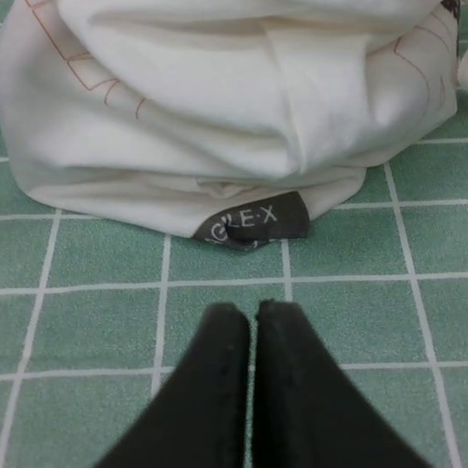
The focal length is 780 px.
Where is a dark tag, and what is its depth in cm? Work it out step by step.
Pixel: (268, 220)
Edge pixels: (193, 238), (307, 212)
Span in pixels = sqrt((307 - 193)^2 + (238 - 212)^2) = 117 px
True span: about 4.5 cm
Depth = focal length * true span / span in pixels = 780 * 4.5 / 117 = 30.0 cm
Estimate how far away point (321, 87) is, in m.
0.244
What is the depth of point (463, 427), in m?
0.247
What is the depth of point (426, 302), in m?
0.284
